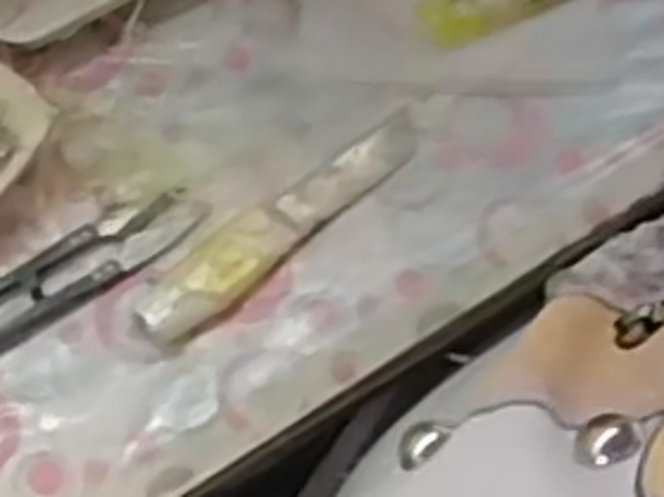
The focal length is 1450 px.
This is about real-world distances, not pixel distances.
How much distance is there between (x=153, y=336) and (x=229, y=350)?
0.027 meters

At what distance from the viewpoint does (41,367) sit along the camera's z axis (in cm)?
48.3

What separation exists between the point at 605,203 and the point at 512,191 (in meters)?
0.034

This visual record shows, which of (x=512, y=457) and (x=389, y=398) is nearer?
(x=512, y=457)

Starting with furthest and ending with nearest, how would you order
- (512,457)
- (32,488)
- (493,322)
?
(493,322) → (32,488) → (512,457)

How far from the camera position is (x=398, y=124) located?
20.85 inches

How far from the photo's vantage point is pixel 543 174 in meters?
0.524

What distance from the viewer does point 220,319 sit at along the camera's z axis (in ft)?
1.616

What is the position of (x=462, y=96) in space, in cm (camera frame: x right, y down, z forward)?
(4.7, -5.6, 53.5)

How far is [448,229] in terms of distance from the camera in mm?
513

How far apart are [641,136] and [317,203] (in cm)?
12.1

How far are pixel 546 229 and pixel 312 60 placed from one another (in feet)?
0.355

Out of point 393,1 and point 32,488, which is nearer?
point 32,488

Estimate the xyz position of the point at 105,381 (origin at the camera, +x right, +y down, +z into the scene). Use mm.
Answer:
(-76, 45, 485)

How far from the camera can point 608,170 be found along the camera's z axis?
1.735ft

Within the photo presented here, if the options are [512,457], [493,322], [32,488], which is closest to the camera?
[512,457]

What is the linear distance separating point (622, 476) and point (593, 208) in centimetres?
24.4

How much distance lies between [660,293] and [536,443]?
8.2 cm

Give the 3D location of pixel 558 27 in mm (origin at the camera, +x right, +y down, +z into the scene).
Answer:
(85, -83, 554)

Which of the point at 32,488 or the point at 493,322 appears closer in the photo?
the point at 32,488

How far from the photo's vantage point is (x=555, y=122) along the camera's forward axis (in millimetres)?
531

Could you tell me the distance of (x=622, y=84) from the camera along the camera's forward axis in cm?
54.4

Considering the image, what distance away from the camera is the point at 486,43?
542mm
